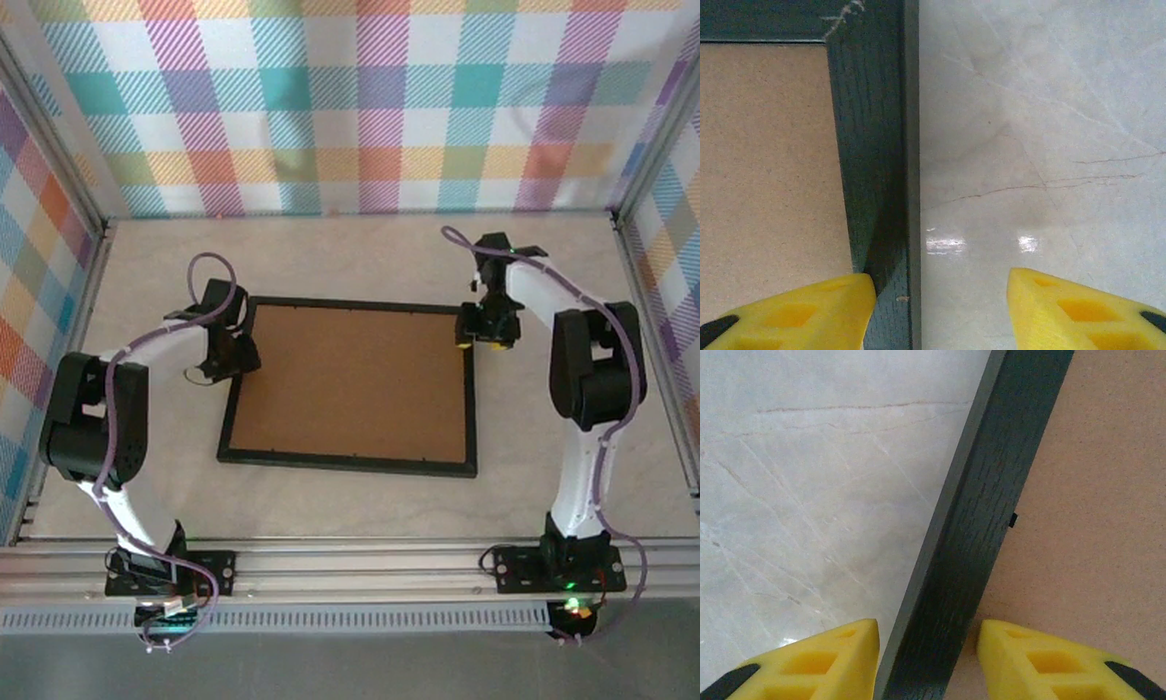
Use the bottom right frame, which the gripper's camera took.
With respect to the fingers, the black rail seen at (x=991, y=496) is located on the right.
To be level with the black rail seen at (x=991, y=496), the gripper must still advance 1.2 centimetres.
